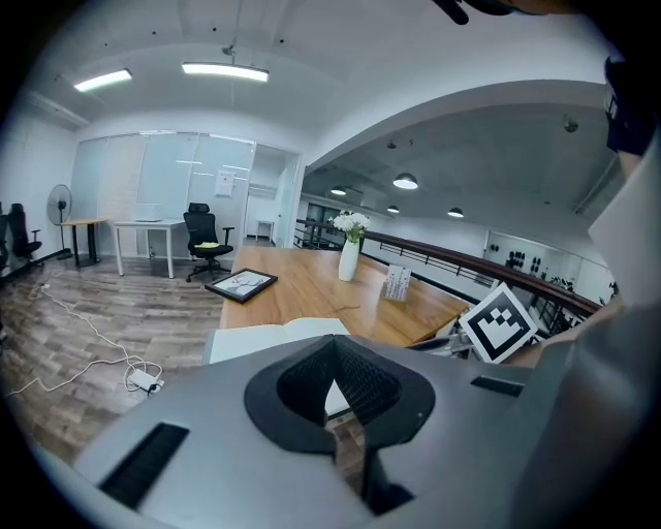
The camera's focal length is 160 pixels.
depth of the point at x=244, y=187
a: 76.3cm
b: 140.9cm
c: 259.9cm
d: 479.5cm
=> c: 259.9cm
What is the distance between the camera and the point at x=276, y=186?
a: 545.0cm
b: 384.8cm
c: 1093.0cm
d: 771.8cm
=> b: 384.8cm
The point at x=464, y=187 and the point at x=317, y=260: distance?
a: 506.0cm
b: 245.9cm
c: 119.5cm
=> a: 506.0cm
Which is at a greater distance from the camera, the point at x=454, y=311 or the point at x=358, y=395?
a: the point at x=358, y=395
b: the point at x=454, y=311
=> b: the point at x=454, y=311
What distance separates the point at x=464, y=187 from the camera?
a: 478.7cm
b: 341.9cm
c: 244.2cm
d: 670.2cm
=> b: 341.9cm
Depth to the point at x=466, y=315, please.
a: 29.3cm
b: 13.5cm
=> b: 13.5cm
